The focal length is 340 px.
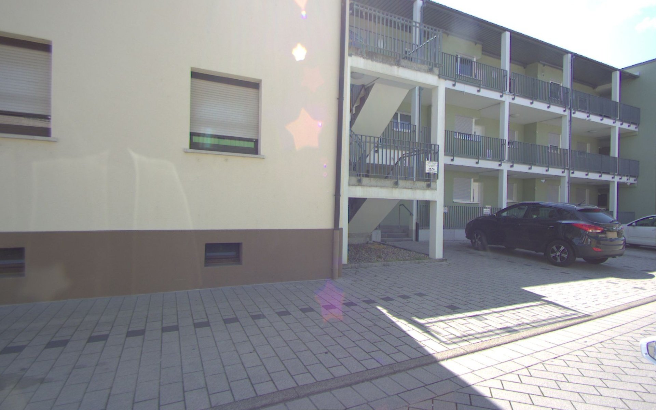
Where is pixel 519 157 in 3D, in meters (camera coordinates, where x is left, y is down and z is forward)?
(-10.95, -2.77, 19.52)

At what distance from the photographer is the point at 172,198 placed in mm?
5529

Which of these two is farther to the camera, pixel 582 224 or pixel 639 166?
pixel 639 166

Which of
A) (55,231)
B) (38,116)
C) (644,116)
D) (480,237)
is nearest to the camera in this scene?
(55,231)

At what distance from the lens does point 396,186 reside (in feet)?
28.0

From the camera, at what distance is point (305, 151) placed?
6.49 meters

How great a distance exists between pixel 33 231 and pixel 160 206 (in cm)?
163

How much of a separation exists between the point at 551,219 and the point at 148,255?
9702mm

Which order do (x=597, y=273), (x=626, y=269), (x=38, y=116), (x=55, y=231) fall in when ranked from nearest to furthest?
(x=55, y=231) → (x=38, y=116) → (x=597, y=273) → (x=626, y=269)

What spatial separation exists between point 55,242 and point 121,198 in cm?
102

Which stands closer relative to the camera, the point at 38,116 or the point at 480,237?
the point at 38,116

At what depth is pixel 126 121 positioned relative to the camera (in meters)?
5.18

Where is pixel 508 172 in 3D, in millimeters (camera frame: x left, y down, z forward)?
(-9266, -1783, 17541)

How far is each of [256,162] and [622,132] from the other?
2499cm

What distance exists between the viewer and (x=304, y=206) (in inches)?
258

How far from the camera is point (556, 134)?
795 inches

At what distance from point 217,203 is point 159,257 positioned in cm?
123

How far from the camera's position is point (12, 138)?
4621mm

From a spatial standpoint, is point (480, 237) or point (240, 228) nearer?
point (240, 228)

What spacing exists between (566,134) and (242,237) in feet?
61.0

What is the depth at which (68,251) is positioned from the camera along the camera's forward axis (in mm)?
4916

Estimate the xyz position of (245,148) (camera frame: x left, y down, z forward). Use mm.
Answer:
(1558, -1049, 6174)

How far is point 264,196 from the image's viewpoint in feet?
20.3
